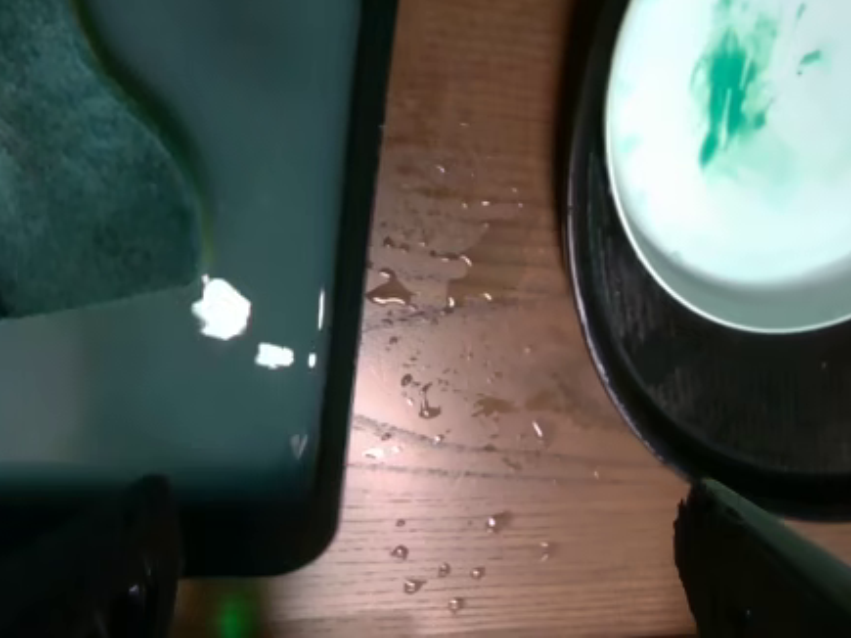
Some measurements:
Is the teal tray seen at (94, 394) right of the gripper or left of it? left
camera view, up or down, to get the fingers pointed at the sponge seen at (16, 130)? up
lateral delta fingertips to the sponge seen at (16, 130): left: 11.5 cm
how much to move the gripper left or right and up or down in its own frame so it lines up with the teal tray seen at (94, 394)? left: 12.3 cm / down: 6.6 cm
